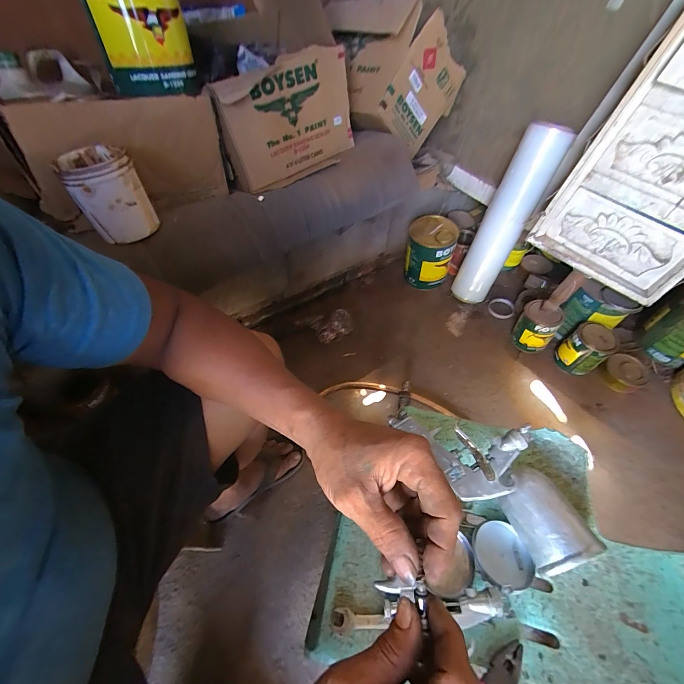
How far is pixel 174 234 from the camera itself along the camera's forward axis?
2.049ft

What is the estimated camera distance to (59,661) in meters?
0.257

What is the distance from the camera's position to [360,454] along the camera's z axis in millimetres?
241

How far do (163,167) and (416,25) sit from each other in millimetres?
721

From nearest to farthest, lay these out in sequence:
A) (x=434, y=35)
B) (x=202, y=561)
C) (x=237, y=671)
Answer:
(x=237, y=671) < (x=202, y=561) < (x=434, y=35)

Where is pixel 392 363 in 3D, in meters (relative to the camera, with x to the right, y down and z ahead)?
(0.156, 0.067, 0.986)

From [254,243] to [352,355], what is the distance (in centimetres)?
47.3

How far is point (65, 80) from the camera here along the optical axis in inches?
27.65

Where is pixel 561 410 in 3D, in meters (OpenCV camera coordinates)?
(0.605, 0.188, 0.879)

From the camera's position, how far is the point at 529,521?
0.384 meters

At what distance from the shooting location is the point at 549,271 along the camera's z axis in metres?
1.135

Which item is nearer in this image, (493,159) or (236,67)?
(236,67)

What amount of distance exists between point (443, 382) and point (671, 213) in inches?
24.18

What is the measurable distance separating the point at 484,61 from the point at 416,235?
48.9cm

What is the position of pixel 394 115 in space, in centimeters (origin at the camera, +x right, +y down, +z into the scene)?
(15.0, -64.8, 91.4)

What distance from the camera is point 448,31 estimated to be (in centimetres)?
84.7

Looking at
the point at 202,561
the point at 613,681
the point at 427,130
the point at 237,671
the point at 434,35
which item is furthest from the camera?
the point at 427,130

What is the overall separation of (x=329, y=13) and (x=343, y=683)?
143.4cm

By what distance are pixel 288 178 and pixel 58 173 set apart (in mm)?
484

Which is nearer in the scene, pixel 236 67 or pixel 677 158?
pixel 677 158

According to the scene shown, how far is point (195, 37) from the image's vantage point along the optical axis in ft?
2.165

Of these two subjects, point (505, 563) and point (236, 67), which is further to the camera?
point (236, 67)

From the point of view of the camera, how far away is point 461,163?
108.3cm
